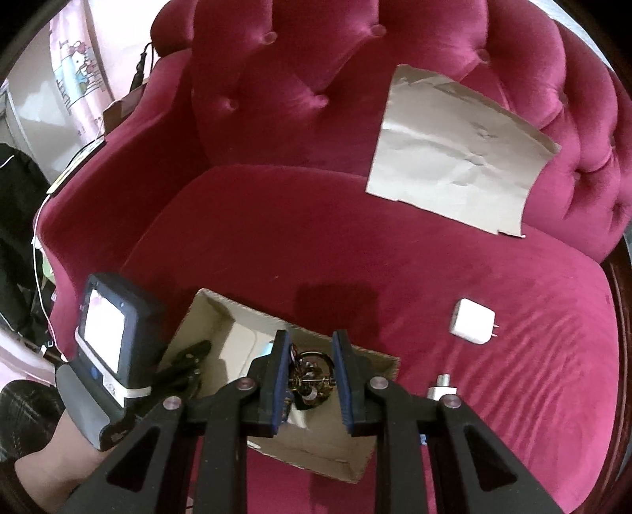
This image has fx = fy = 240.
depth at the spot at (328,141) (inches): 15.6
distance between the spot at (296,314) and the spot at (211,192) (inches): 12.0
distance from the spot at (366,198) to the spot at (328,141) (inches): 5.2
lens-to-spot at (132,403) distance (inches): 4.5
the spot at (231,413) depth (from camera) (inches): 2.4
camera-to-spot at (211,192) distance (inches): 16.8
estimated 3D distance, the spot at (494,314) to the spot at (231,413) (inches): 13.4
